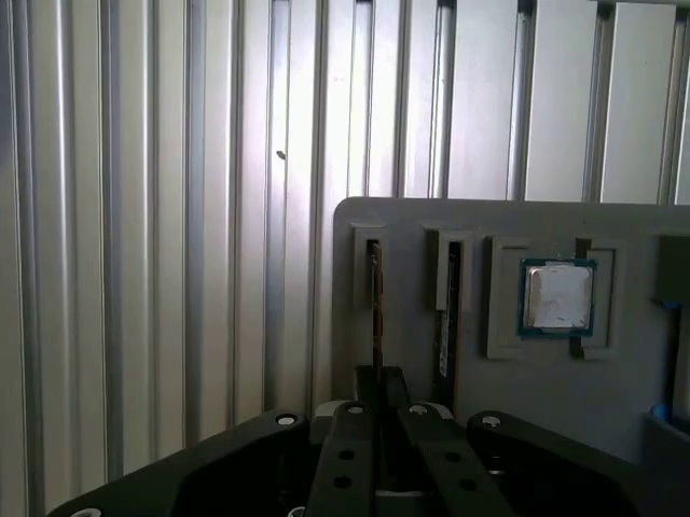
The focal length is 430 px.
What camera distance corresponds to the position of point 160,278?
209 mm

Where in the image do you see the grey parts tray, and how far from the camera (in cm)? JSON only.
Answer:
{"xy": [636, 389], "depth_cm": 21.3}

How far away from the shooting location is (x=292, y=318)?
213 millimetres

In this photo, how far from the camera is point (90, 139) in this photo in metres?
0.20

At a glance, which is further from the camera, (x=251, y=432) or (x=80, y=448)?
(x=80, y=448)

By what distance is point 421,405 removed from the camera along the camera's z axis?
0.12 meters

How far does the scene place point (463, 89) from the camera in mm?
206

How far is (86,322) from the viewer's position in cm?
21.0

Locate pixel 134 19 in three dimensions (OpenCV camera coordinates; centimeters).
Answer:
(-9.9, -11.5, 19.8)

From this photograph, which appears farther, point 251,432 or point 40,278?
point 40,278

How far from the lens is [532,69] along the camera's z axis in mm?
206

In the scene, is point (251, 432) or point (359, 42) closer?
point (251, 432)

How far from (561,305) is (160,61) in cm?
22.1

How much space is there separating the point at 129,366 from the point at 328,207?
12.8cm

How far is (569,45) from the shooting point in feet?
0.68

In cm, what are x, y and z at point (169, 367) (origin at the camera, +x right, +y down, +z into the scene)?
(-8.9, 5.3, 21.3)

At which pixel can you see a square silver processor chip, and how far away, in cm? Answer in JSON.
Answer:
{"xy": [557, 296], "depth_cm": 19.6}

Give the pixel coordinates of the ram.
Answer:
(376, 307)

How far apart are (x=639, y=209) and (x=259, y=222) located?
0.19 m

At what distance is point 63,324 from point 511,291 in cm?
21.9
